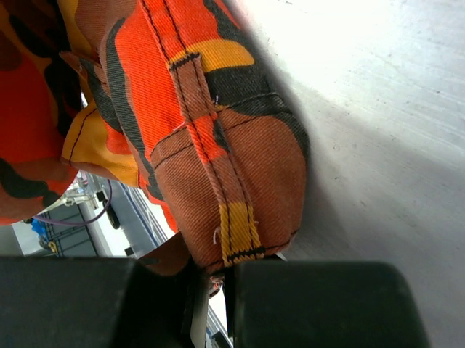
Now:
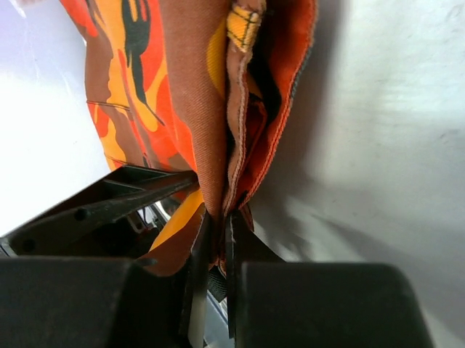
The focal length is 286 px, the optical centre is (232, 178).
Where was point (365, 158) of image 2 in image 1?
[423, 140]
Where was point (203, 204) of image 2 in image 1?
moved
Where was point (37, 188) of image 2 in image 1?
out of view
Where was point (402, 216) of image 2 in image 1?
[444, 235]
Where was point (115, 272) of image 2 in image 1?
on the gripper
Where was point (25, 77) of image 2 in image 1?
out of view
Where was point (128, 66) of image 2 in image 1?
out of view
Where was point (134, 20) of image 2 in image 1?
out of view
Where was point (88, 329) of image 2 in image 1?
on the gripper
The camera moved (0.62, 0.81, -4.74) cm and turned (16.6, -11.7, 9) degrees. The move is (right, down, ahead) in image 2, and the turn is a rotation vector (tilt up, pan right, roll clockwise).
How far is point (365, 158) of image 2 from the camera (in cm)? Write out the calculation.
Same point in image 1: (423, 140)
Lens distortion: small
Without the rotation = (423, 140) rotated by (-16.6, 11.7, -9) degrees = (515, 184)
Shift in x = 515 - 365 = 150 px
Pixels from centre = 515 - 232 = 283 px
Depth = (focal length * move right - pixels from centre * move ahead) / shift = (286 * 0.62 - 283 * (-4.74)) / 150 = (177.32 - (-1341.42)) / 150 = 1518.74 / 150 = 10.1 cm
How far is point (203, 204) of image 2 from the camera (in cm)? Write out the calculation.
Same point in image 1: it moved, so can't triangulate
Estimated depth ~ 14.0 cm
